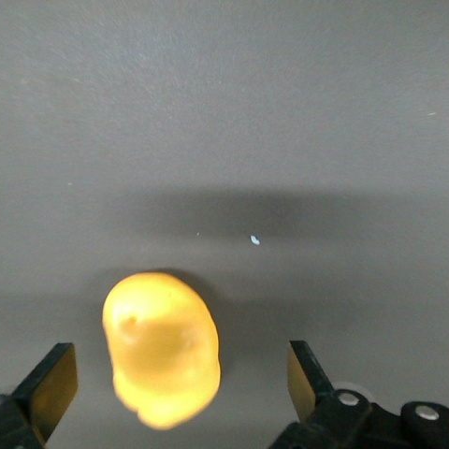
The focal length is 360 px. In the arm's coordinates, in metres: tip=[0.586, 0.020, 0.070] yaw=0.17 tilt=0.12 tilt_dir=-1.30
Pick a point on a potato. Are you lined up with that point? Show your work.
Potato: at (160, 349)
Spot straight below the gripper: (186, 322)
Error right in the image: about -0.015 m
Error up in the image: about -0.014 m
Image right, in the arm's axes = (cos(yaw), sin(yaw)) = (cos(0.17), sin(0.17)) = (0.986, 0.169)
Image up, in the arm's axes = (-sin(yaw), cos(yaw)) = (-0.169, 0.986)
Move = error right * image right + error up * image up = -0.015 * (0.986, 0.169) + (-0.014) * (-0.169, 0.986) = (-0.012, -0.016) m
Target = tip + move = (0.586, 0.020) + (-0.012, -0.016) = (0.574, 0.004) m
Distance to move = sqrt((-0.012)^2 + (-0.016)^2) = 0.02000 m
Lined up (within 0.02 m)? 0.02000 >= 0.02, so no
